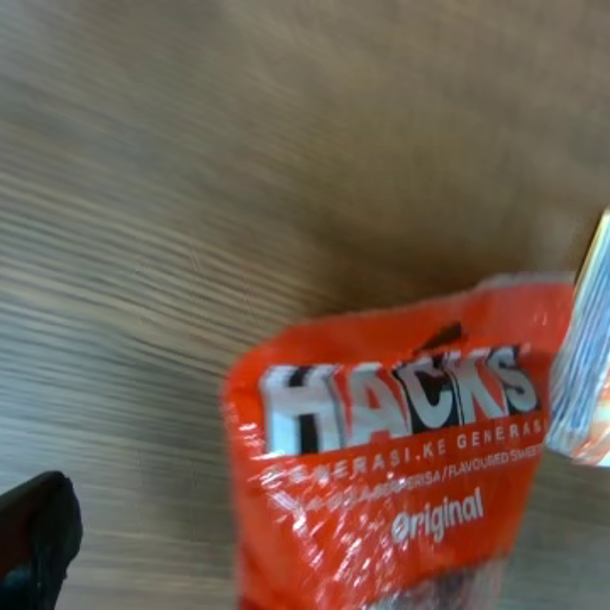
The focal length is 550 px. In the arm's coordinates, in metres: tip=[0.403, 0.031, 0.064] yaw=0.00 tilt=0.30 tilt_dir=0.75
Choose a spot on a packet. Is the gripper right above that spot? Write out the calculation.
Packet: at (365, 502)
Spot straight below the gripper: (324, 436)
Offset right in the image ≈ 0.009 m
Offset up in the image ≈ -0.016 m
Image right, in the arm's axes = (cos(yaw), sin(yaw)) = (cos(0.00), sin(0.00)) = (1.000, 0.000)
Image up, in the arm's axes = (-sin(yaw), cos(yaw)) = (0.000, 1.000)
Move = offset right × image right + offset up × image up = 0.009 × (1.000, 0.000) + (-0.016) × (0.000, 1.000) = (0.009, -0.016) m
New position = tip + move = (0.403, 0.031) + (0.009, -0.016) = (0.412, 0.015) m
Distance to move = √(0.009² + (-0.016)²) = 0.018 m
Lined up (within 0.02 m)? 0.018 < 0.02, so yes
